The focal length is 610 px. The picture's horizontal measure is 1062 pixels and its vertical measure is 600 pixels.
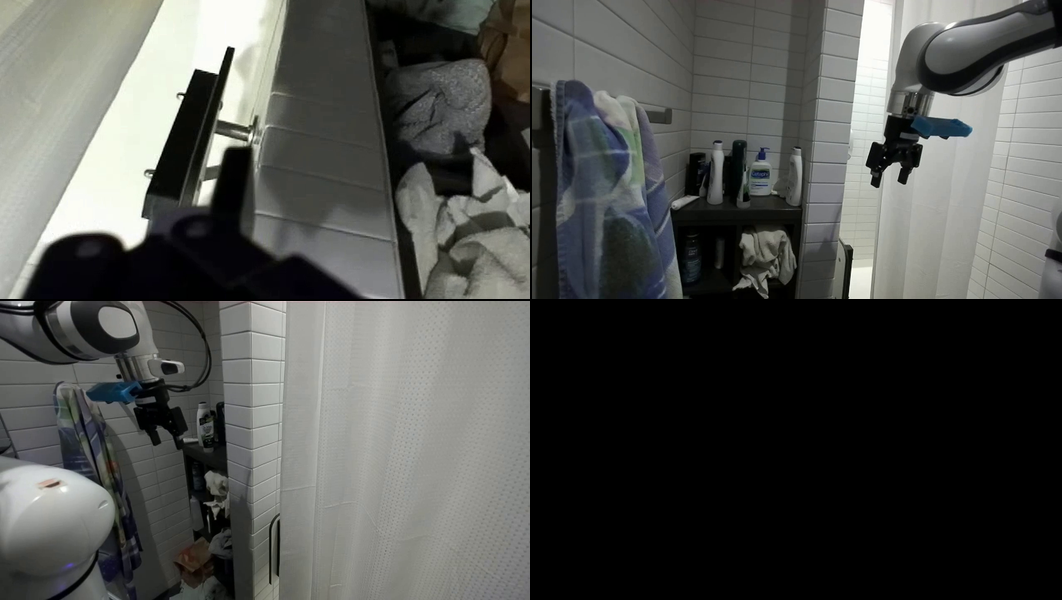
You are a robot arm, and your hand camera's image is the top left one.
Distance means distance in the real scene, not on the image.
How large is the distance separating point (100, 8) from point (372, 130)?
473mm

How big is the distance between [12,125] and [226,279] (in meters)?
0.635

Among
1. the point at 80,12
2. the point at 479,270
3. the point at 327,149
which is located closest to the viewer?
the point at 479,270

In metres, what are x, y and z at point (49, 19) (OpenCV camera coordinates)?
(-0.268, -0.164, 0.773)

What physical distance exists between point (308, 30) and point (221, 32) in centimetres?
43.4

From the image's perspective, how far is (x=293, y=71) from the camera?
78.9 cm

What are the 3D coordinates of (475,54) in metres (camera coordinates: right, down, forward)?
(0.392, -0.177, 1.097)

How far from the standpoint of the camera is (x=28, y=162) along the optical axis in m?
0.685

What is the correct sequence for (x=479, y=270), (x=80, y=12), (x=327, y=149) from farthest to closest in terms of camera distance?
(x=80, y=12)
(x=327, y=149)
(x=479, y=270)

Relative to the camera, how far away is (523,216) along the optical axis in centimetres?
68.6

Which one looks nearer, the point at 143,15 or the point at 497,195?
the point at 497,195

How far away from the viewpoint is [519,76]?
99.1cm

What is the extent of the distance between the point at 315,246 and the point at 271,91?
0.259 meters

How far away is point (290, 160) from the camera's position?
622mm

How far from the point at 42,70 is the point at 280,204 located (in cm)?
36.9

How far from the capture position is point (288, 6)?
971 millimetres

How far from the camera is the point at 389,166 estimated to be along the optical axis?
68.3cm

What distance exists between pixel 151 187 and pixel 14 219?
0.449 feet

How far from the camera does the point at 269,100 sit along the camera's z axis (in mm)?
714

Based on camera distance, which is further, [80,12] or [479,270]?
[80,12]

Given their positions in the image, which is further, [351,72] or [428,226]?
[351,72]

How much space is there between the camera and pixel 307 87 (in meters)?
0.758

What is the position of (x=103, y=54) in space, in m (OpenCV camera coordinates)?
(-0.234, -0.141, 0.900)
